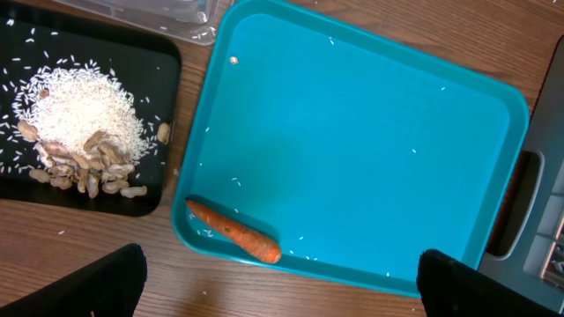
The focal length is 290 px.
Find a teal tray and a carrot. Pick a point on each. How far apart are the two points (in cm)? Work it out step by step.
Teal tray: pixel (353, 132), depth: about 35.8 cm
Carrot: pixel (234, 231), depth: about 32.9 cm
Offset in the image plane: about 18.5 cm
Depth offset = 35.8 - 32.9 = 2.9 cm
Straight-line distance = sqrt(offset in the image plane^2 + depth offset^2) = sqrt(18.5^2 + 2.9^2) = 18.7 cm
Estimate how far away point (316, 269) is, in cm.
36.7
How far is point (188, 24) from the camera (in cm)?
31.0
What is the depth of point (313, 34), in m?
0.335
